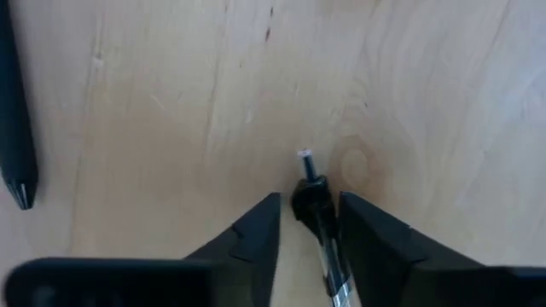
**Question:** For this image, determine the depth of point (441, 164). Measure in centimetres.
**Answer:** 10.7 centimetres

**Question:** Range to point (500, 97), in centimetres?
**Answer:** 10.3 centimetres

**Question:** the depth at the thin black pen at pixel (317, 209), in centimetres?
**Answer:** 10.3 centimetres

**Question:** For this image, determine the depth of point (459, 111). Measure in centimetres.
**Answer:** 10.4 centimetres

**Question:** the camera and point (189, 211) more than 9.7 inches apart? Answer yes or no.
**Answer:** no

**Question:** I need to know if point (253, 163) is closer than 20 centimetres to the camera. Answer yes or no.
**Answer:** yes

